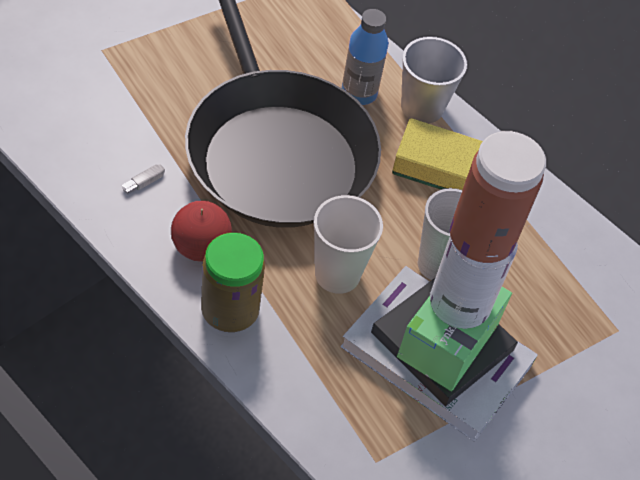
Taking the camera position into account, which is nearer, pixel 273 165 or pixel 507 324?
pixel 507 324

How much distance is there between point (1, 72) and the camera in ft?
4.928

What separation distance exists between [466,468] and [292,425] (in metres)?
0.192

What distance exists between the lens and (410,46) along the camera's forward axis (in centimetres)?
148.4

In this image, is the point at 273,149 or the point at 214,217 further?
the point at 273,149

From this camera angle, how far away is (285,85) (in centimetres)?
150.2

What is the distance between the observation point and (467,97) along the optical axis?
2.807 metres

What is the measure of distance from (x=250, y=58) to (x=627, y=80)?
1648mm

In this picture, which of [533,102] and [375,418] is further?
[533,102]

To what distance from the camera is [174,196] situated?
55.86 inches

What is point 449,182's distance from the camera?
1451 millimetres

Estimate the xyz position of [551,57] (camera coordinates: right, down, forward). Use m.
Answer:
(0.577, -0.455, 2.915)

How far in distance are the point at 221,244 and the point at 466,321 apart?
272 millimetres

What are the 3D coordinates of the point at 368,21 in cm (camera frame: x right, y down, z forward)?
(6.0, -26.8, 143.5)

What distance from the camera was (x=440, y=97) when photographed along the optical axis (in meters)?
1.477

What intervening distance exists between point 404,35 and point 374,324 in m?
1.727

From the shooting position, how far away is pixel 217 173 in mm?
1440
